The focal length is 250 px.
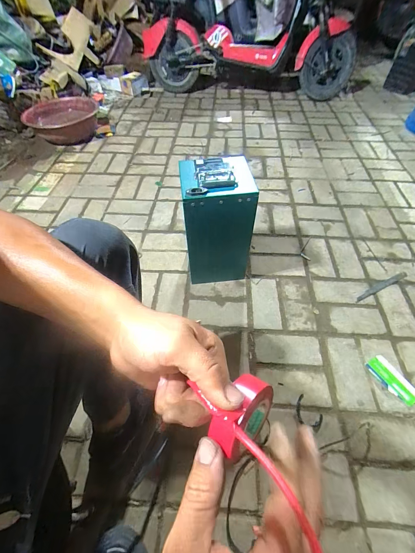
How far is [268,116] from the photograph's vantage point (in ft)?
5.111

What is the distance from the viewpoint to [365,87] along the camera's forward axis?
5.881 feet

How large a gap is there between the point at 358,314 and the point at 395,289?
0.180m

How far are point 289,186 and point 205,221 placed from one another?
26.88 inches

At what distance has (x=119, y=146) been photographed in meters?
1.378

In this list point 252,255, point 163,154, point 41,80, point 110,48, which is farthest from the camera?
point 110,48

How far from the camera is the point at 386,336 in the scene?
701mm

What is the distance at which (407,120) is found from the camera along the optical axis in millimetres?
1432

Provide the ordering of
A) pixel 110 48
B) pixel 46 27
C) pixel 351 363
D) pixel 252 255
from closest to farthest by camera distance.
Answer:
pixel 351 363, pixel 252 255, pixel 46 27, pixel 110 48

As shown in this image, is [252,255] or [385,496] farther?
[252,255]

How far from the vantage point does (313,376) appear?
640 millimetres

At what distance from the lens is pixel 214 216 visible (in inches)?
24.05

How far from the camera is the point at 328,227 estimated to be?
0.963m

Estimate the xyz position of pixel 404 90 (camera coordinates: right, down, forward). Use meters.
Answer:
(1.417, -1.339, 1.792)

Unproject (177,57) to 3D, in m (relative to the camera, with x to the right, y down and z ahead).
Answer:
(-0.206, -1.526, 1.731)

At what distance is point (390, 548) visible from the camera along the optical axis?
18.09 inches

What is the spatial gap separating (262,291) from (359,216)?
0.560 m

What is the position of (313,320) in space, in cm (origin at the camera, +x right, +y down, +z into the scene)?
(31.4, 13.0, 74.0)

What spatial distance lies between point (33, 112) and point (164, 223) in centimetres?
119.7

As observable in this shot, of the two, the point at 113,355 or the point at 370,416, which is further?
the point at 370,416

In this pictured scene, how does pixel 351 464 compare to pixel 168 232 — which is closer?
pixel 351 464

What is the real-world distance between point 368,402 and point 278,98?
1.997 m

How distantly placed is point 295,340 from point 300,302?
0.420 ft
